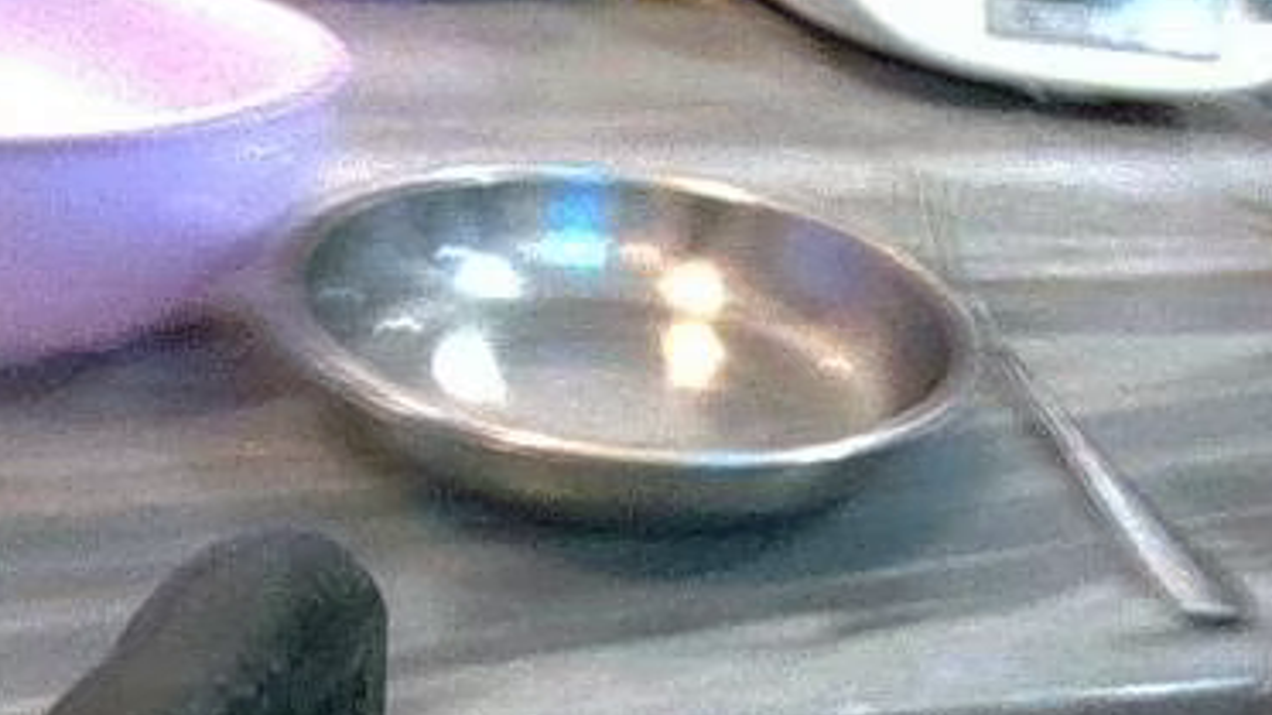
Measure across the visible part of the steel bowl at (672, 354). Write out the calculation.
True size: about 15.3 cm
Edges: (255, 304), (965, 390)
Apparent size = sqrt((965 - 255)^2 + (390 - 304)^2) = 715 px
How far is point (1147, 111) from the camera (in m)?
0.675
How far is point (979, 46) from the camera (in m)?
0.612
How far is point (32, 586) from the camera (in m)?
0.247
